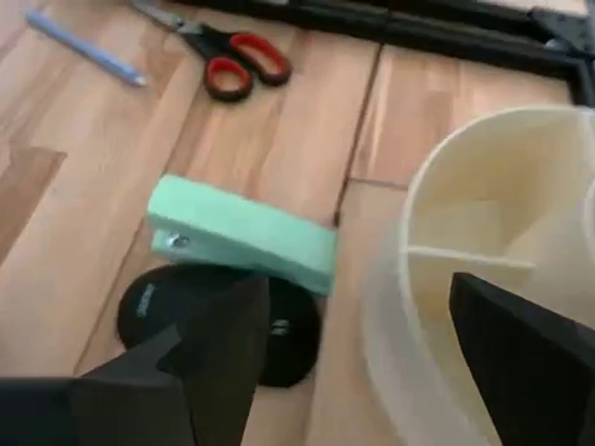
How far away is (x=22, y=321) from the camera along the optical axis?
0.799 feet

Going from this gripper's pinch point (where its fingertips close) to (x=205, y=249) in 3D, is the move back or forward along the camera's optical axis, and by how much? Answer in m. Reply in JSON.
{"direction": "forward", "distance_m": 0.132}

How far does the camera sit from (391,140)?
33.3 cm

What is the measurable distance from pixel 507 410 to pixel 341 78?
0.334 metres

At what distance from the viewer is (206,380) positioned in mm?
64

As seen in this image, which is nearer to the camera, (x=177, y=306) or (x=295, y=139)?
(x=177, y=306)

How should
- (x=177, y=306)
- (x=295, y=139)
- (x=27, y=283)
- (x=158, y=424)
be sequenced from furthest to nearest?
(x=295, y=139) > (x=27, y=283) > (x=177, y=306) > (x=158, y=424)

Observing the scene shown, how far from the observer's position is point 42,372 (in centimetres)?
23.0

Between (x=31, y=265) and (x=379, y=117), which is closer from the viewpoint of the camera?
(x=31, y=265)

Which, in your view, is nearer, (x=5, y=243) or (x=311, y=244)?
(x=311, y=244)

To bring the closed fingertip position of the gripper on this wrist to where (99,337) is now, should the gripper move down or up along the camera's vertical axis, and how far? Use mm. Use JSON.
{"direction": "down", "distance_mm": 48}

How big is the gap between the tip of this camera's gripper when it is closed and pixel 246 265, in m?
0.138

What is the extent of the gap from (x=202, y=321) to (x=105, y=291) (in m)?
0.206

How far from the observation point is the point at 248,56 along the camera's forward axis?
1.175 ft

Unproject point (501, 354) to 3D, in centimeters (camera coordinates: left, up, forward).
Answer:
(-4.2, -2.7, 7.9)

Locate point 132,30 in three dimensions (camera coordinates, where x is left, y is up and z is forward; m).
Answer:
(0.150, 0.176, 0.376)

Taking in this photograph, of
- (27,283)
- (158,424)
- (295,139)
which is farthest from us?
(295,139)

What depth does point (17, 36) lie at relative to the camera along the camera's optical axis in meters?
0.362

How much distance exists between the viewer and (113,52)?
360 mm

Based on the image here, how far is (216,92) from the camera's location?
336 millimetres

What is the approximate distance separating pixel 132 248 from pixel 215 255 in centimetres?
6.7

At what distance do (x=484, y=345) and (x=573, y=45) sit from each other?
0.429 meters

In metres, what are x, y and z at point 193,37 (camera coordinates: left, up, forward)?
(0.092, 0.166, 0.366)

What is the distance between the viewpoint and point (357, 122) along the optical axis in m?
0.340

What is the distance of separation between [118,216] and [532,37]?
0.433m

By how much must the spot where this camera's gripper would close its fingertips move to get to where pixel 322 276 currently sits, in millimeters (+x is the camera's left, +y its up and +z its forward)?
(3, -12, 120)

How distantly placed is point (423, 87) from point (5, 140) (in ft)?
1.124
